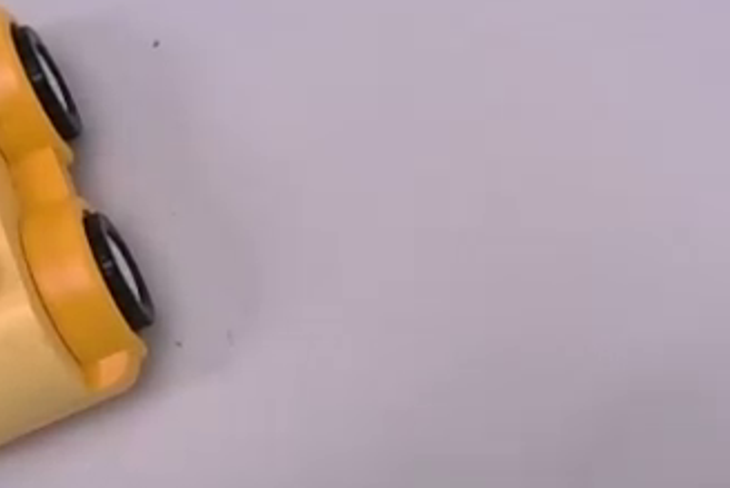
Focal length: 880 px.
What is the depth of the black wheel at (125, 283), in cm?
17.7
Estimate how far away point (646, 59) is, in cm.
21.7
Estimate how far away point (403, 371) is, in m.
0.193
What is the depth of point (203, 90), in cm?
20.9
